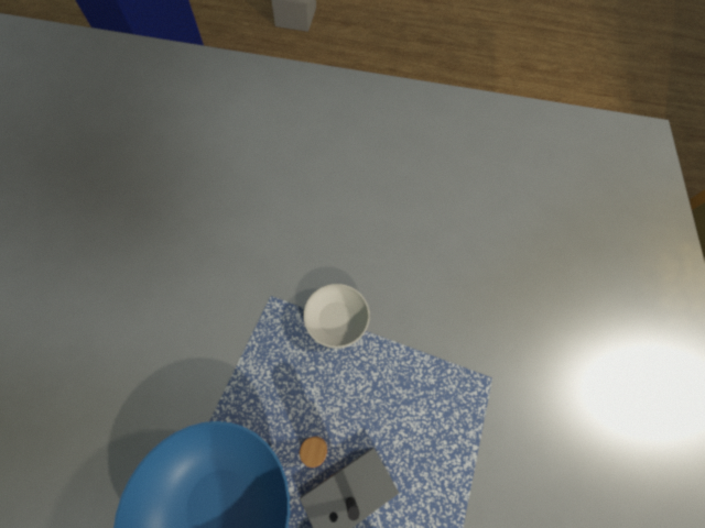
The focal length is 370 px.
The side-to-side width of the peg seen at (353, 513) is 1.3 cm.
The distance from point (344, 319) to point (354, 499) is 24.1 cm.
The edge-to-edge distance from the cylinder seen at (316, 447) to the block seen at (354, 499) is 2.2 cm.
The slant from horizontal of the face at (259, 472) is 33 degrees.
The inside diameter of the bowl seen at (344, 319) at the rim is 9.6 cm.
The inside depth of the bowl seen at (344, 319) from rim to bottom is 2.2 cm.
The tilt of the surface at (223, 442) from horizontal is 43 degrees.
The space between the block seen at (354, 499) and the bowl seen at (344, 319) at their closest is 14.0 cm.
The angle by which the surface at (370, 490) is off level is 0 degrees.
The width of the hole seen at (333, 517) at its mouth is 1.1 cm.
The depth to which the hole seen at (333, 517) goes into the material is 1.3 cm.
